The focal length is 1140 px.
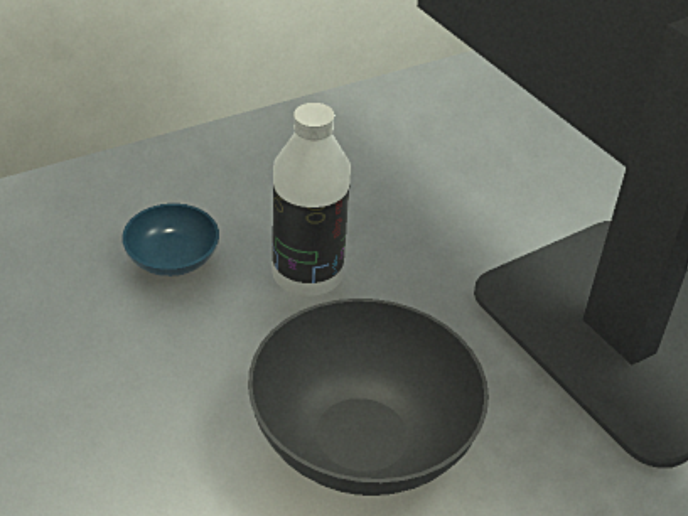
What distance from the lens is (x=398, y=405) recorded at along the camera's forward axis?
34.00 inches

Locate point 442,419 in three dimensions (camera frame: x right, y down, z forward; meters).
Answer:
(0.071, 0.117, 0.842)

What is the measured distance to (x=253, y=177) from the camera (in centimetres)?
105.6

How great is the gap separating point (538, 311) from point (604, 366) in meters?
0.070

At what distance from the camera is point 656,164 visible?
2.621 feet

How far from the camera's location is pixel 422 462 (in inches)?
32.30

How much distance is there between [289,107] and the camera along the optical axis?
1.138 meters

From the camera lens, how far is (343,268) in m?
0.961

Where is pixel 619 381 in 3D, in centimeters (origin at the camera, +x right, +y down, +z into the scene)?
(20.5, 9.3, 88.7)

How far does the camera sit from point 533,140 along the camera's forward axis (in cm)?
111.4

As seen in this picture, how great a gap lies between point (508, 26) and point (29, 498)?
0.515 meters

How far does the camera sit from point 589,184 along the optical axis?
107.0 cm

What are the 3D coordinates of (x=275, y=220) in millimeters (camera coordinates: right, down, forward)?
(-55, -30, 914)

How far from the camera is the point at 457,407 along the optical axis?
2.742ft
